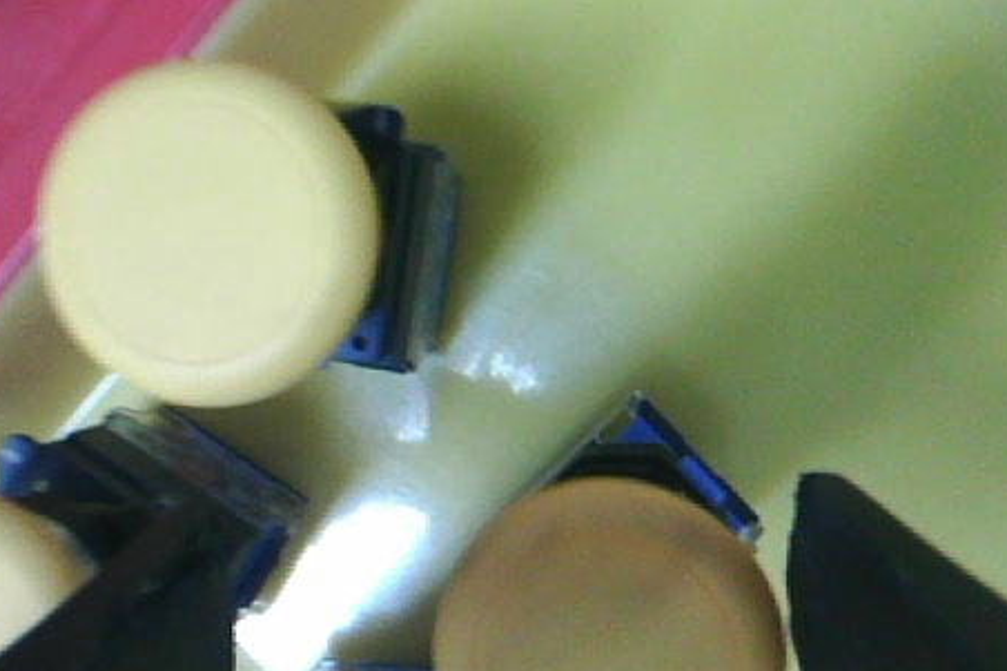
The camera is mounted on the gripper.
Depth reading at the yellow button seen at column 208, row 217?
Roughly 12.2 cm
Is the yellow button seen at column 208, row 217's width under 2 cm?
Nope
Work out how far the yellow tray seen at column 812, row 72 is from the camera's viewpoint.
Roughly 18.4 cm
